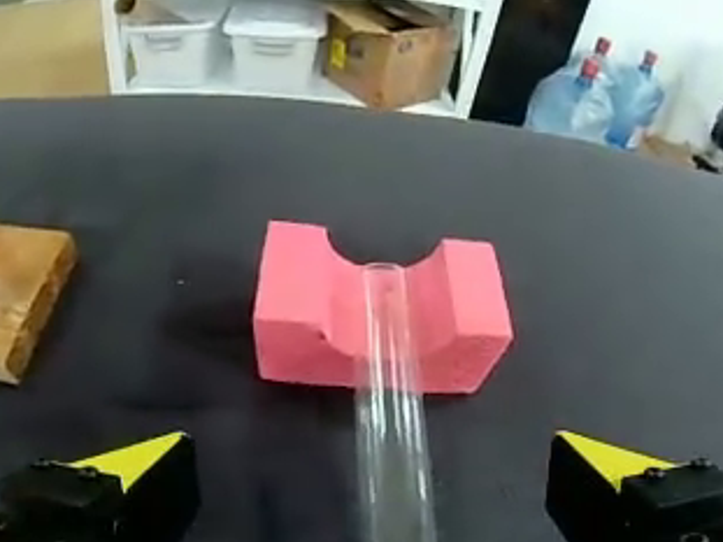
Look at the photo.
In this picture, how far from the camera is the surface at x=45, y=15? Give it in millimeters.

2258

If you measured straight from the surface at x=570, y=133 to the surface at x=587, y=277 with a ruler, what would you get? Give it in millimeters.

1319

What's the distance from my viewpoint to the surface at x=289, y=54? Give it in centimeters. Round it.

135

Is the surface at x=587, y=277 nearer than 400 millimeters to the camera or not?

yes

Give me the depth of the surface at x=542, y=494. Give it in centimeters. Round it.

15

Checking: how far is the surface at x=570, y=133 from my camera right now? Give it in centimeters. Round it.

137

